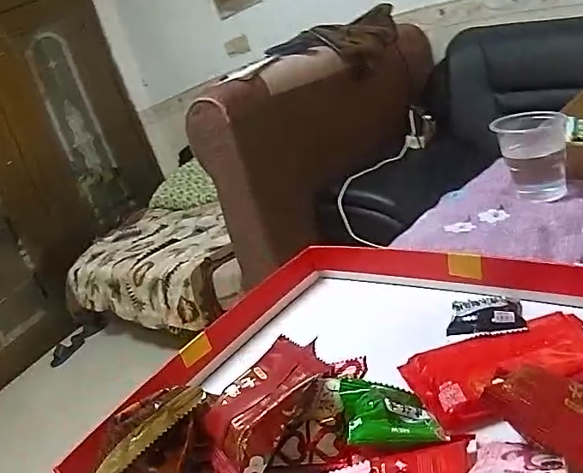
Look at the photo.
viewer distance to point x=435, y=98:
1.7 meters
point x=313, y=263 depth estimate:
0.4 meters
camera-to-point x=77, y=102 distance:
3.0 meters
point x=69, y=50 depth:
2.9 meters
